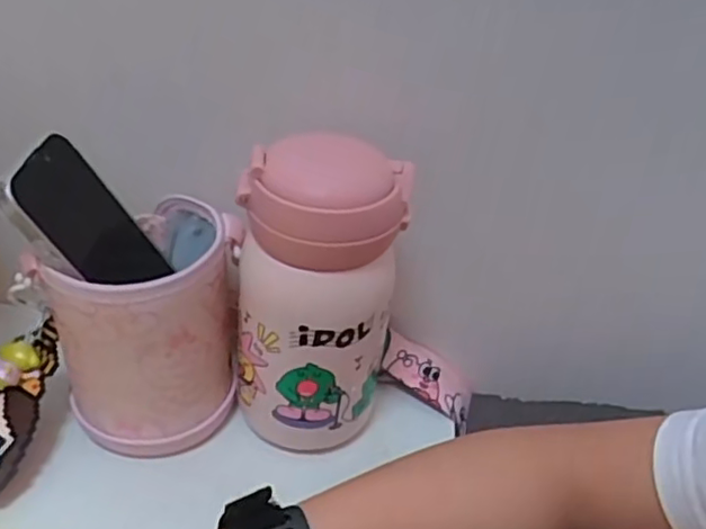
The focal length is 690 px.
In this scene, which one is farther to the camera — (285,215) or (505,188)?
(505,188)

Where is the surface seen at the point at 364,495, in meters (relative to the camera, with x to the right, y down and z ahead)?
(0.005, 0.110, 0.325)

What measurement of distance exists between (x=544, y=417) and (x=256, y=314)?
253 millimetres

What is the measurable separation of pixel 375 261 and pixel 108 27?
0.649 ft

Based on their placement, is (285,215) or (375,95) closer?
(285,215)

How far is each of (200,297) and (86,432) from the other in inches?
4.75

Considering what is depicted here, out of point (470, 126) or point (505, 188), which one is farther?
point (505, 188)

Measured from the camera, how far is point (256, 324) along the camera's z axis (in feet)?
1.190

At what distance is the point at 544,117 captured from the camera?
0.373m

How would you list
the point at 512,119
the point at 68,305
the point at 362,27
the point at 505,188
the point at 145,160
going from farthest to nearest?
the point at 145,160 > the point at 505,188 > the point at 512,119 > the point at 68,305 > the point at 362,27

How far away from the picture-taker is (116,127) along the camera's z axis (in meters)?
0.443

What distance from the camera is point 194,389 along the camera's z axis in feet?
1.248

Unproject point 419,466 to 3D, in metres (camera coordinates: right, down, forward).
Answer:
(0.033, 0.102, 0.345)

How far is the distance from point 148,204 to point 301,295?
0.659ft

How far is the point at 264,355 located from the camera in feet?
1.212

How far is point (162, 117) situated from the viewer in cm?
42.8

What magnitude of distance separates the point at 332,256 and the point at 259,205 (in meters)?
0.042

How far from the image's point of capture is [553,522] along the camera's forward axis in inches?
13.29

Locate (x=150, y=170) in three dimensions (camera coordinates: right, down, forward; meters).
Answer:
(-0.137, -0.064, 0.467)

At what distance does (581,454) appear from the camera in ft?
1.166

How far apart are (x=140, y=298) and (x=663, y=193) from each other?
12.21 inches

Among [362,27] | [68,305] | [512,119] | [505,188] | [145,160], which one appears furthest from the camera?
[145,160]

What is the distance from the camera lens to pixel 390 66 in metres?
0.332
